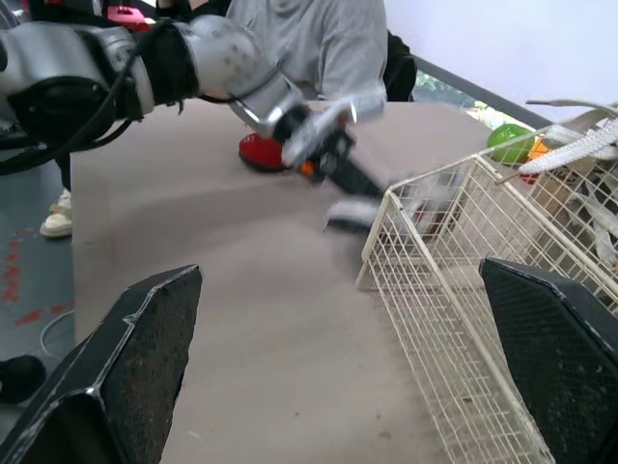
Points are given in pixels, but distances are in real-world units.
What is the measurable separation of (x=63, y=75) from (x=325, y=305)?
0.841 ft

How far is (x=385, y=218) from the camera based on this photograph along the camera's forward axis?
304 millimetres

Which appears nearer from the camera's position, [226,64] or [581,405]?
[581,405]

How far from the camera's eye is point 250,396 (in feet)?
0.811

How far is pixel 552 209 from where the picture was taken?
0.299 metres

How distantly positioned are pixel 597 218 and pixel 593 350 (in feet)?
0.866

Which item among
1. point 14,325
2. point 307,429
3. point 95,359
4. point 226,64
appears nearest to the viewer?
point 95,359

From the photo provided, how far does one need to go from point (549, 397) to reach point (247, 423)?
0.201 metres

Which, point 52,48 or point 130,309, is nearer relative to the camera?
point 130,309

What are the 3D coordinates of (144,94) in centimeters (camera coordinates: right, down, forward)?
(-13.4, -11.5, 30.5)

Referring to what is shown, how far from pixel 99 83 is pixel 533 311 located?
0.306m

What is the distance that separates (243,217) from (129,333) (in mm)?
324

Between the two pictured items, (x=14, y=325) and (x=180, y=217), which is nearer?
(x=180, y=217)

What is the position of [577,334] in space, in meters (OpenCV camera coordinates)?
(0.047, 0.017, 0.065)

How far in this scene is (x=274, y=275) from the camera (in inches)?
13.11

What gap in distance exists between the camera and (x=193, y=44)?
1.040 feet

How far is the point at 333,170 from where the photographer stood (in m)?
0.374

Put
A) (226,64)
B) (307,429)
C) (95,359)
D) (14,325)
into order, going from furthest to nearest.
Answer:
(14,325) → (226,64) → (307,429) → (95,359)

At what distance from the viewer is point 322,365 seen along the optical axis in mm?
275

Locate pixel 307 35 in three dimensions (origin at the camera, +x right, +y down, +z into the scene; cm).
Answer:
(-0.2, -45.4, 84.7)

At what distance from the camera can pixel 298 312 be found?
30.8 centimetres

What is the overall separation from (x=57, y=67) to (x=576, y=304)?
1.037ft

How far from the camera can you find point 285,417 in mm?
242
